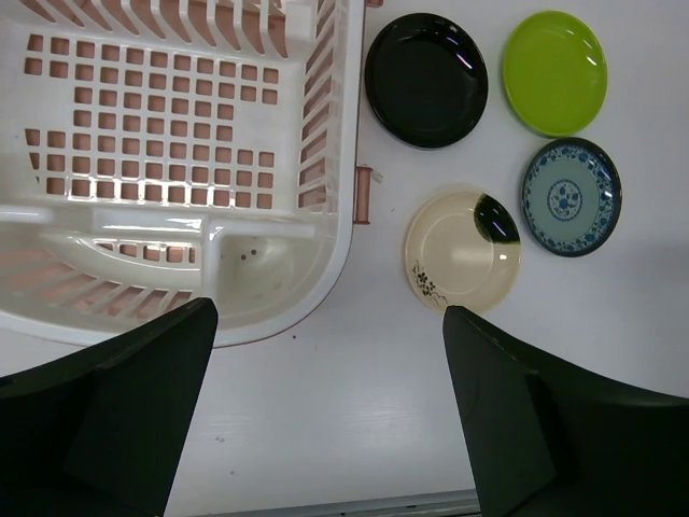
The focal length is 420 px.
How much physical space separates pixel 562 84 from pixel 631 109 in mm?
116

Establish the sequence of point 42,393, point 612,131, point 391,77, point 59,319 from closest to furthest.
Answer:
point 42,393, point 59,319, point 391,77, point 612,131

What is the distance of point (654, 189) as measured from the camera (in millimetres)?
580

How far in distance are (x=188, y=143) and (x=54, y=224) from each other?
14.9 centimetres

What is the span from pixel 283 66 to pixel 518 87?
28.6cm

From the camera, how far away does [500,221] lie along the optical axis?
509 millimetres

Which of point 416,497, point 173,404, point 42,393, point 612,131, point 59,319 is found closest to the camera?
point 42,393

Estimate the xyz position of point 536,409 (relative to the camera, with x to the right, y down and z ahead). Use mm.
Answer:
(35, 27, 77)

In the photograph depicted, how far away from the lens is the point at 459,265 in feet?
1.67

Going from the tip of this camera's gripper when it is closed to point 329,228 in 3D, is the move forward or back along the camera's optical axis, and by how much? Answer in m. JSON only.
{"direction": "forward", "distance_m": 0.169}

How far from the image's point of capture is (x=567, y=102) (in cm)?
53.5

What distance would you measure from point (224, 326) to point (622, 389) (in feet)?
0.86

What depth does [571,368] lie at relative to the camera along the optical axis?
0.286 ft

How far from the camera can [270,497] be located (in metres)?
0.47

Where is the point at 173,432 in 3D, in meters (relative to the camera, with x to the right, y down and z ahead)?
(-0.048, 0.047, 0.117)

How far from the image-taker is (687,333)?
0.61 metres

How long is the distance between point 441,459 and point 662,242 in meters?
0.43

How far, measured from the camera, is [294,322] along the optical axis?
0.30m

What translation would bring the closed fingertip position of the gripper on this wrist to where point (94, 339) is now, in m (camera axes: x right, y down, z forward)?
(-0.155, 0.033, 0.120)

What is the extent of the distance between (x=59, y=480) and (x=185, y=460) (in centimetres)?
43.2

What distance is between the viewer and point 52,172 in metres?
0.40

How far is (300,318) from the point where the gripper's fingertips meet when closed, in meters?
0.16

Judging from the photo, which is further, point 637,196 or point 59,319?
point 637,196

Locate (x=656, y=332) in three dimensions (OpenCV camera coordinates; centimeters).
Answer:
(44.2, 9.9, 59.3)

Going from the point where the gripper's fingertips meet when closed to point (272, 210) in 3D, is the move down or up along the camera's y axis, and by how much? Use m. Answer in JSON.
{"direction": "up", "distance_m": 0.071}

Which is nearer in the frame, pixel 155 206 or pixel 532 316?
pixel 155 206

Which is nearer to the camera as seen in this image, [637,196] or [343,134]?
[343,134]
